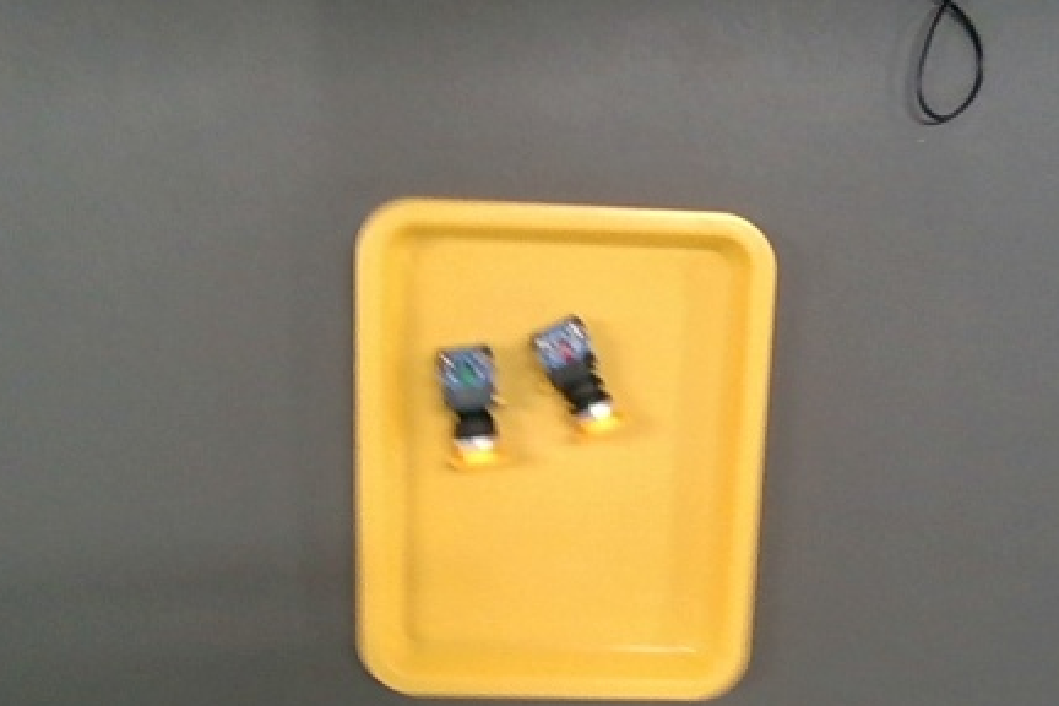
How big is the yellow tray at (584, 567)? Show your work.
True span ≈ 33.7 cm
Opposite edges: (557, 697), (566, 207)
Span in pixels = √((566 − 557)² + (697 − 207)²) = 490 px
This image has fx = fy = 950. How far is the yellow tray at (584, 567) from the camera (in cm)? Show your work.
Depth = focal length × true span ÷ span in pixels = 950 × 33.7 ÷ 490 = 65.3 cm
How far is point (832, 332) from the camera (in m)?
0.646
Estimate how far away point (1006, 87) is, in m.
0.616
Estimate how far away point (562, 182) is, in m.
0.621
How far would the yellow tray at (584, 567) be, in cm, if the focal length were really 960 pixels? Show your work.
Depth = focal length × true span ÷ span in pixels = 960 × 33.7 ÷ 490 = 66.0 cm
